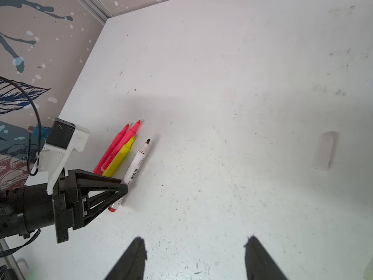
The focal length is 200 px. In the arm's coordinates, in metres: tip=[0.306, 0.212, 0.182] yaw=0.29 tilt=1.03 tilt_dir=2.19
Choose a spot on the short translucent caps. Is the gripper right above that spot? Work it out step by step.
Short translucent caps: at (325, 150)
Where the gripper would land: (264, 244)
Offset right in the image ~ 0.083 m
Offset up in the image ~ 0.090 m
Image right, in the arm's axes = (cos(yaw), sin(yaw)) = (cos(0.29), sin(0.29)) = (0.958, 0.286)
Image up, in the arm's axes = (-sin(yaw), cos(yaw)) = (-0.286, 0.958)
Move = offset right * image right + offset up * image up = 0.083 * (0.958, 0.286) + 0.090 * (-0.286, 0.958) = (0.054, 0.110) m
Goal = tip + move = (0.306, 0.212) + (0.054, 0.110) = (0.360, 0.322) m
Length of the move = sqrt(0.054**2 + 0.110**2) = 0.123 m
Lined up (within 0.02 m)? 0.123 >= 0.02, so no
